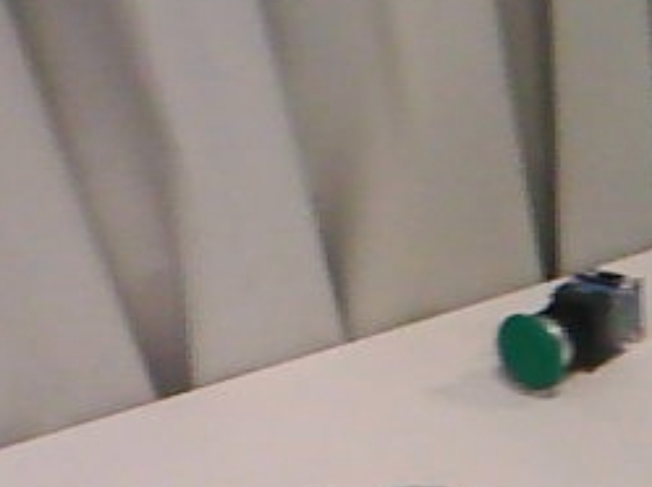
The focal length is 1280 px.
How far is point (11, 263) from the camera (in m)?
0.592
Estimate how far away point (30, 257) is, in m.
0.594
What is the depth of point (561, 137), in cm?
66.0
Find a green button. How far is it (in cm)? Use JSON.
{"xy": [532, 344], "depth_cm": 58.3}
